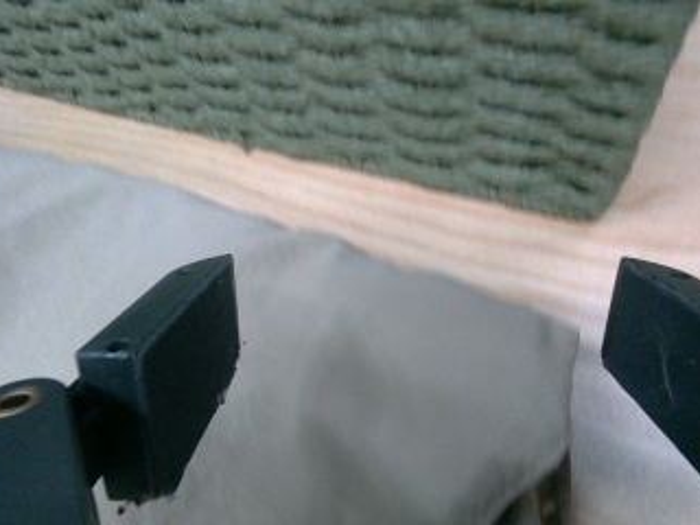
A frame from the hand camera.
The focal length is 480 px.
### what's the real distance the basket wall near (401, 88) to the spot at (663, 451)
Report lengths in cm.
11.8 centimeters

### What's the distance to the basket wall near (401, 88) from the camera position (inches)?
5.4 inches

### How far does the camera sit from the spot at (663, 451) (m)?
0.111 meters

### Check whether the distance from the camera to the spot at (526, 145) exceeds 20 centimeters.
No

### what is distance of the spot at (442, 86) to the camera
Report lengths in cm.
13.1 centimeters

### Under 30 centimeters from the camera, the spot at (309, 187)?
Yes

